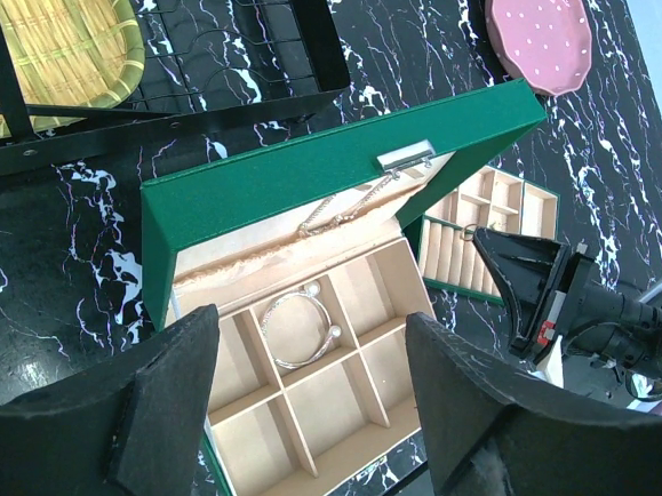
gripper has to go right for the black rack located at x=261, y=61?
No.

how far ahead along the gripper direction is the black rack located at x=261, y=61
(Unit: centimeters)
34.0

